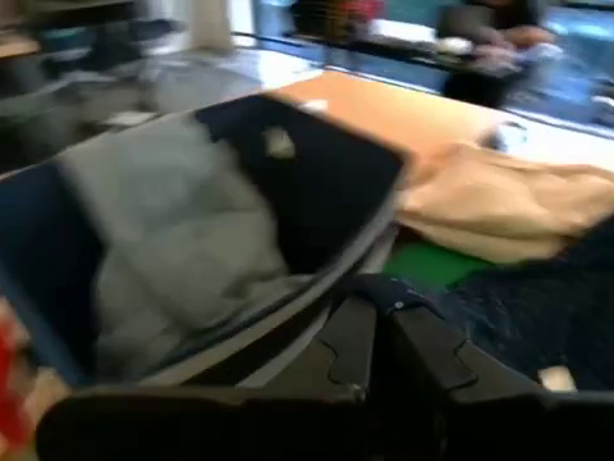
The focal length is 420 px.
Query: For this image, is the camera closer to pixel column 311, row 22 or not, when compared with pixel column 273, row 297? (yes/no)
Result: no
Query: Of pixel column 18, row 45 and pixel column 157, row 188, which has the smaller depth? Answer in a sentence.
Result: Between pixel column 157, row 188 and pixel column 18, row 45, the nearer to the camera turns out to be pixel column 157, row 188.
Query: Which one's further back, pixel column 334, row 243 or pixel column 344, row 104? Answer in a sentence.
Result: Measured from the camera, the farther of pixel column 334, row 243 and pixel column 344, row 104 is pixel column 344, row 104.
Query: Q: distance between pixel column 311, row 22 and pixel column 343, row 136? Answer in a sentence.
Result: The direct distance between pixel column 311, row 22 and pixel column 343, row 136 works out to 95.2 inches.
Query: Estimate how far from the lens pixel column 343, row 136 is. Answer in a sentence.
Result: Pixel column 343, row 136 is at a depth of 20.3 inches.
